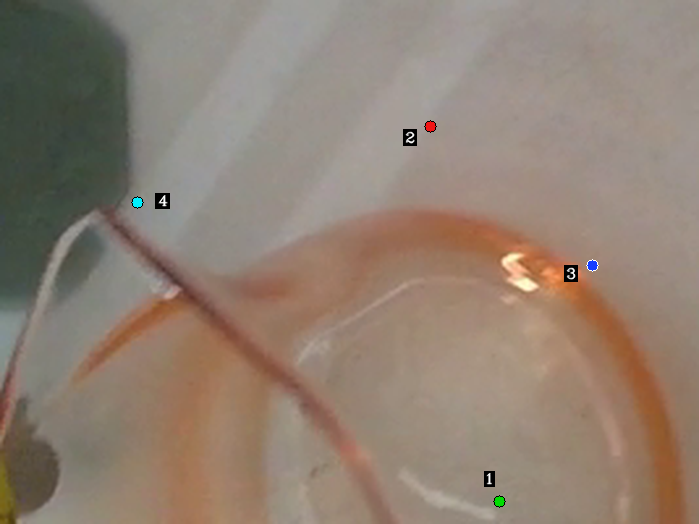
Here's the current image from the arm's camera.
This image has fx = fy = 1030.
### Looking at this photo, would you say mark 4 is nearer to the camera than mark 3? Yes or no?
no

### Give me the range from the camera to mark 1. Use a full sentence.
Mark 1 lies at roughly 21.0 cm from the camera.

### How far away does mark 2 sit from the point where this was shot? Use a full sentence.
The depth of mark 2 is 21.5 cm.

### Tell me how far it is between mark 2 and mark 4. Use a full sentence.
Taking depth into account, mark 2 and mark 4 are 7.9 cm apart.

